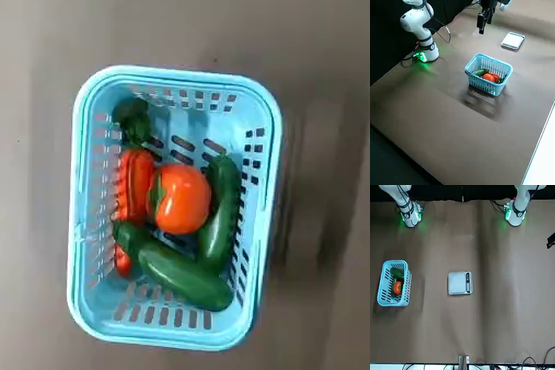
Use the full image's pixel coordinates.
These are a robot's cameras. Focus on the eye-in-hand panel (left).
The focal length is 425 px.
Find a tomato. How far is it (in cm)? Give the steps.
Pixel: (180, 197)
Edge pixels: (178, 164), (178, 233)
Apparent span = 233 - 164 = 69 px
Real span ≈ 8.0 cm
Distance = focal length · real span / apparent span = 425 · 8.0 / 69 = 49.3 cm
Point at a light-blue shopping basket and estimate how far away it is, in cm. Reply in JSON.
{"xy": [89, 240], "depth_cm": 45.0}
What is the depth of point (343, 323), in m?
0.599
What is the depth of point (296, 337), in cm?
60.5
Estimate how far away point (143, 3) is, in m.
0.513
